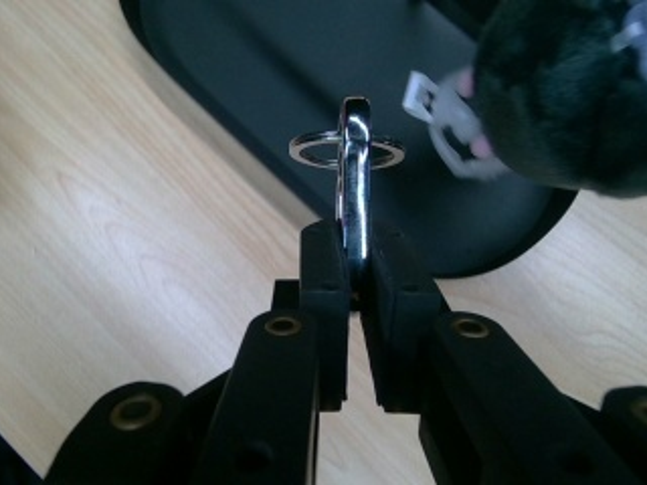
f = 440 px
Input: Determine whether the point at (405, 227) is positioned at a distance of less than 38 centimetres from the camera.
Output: yes
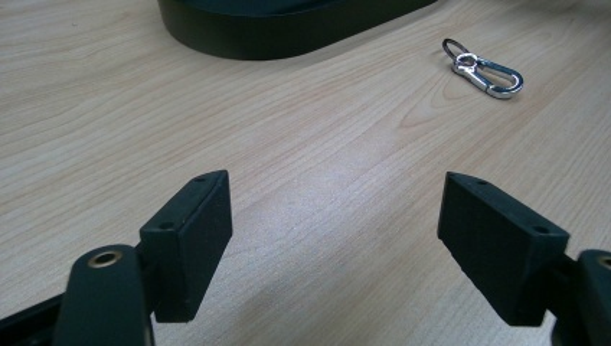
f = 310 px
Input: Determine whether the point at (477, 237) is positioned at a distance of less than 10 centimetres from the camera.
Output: yes
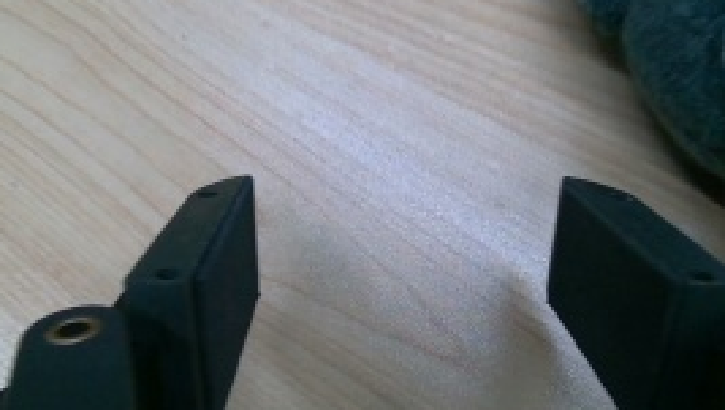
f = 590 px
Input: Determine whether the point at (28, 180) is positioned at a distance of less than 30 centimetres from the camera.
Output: yes
